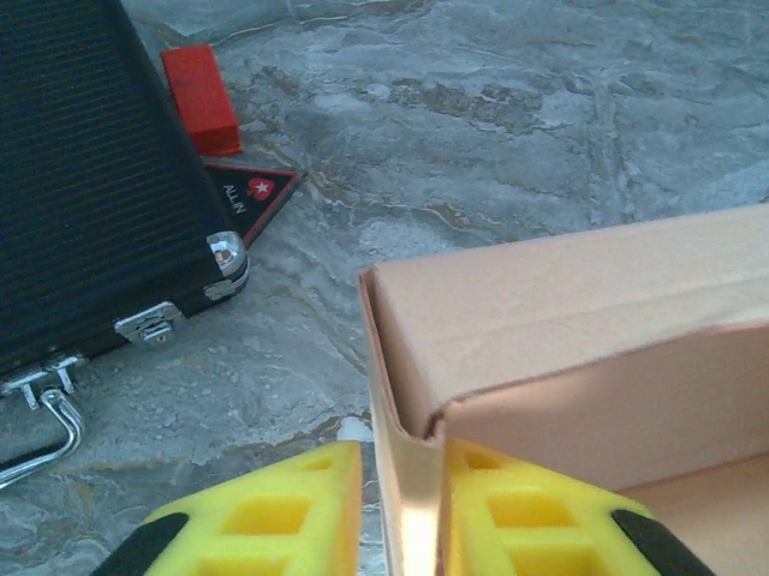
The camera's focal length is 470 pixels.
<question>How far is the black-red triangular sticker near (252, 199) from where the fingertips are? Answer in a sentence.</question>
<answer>Distance from the claw tips to the black-red triangular sticker near (252, 199) is estimated at 0.226 m.</answer>
